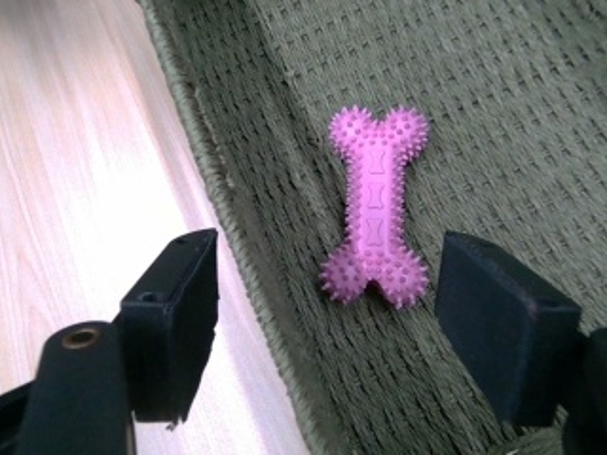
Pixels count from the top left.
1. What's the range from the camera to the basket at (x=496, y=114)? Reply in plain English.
Estimated at 26.5cm.
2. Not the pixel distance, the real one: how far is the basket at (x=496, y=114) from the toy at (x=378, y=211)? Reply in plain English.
It comes to 10.9cm.
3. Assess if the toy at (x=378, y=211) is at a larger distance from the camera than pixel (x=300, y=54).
no
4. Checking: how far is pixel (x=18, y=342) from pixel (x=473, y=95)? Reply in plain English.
Around 34.3cm.
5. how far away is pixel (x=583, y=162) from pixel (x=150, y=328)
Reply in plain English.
It's about 27.2cm.
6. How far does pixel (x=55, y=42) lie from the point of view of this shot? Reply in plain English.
Around 32.9cm.
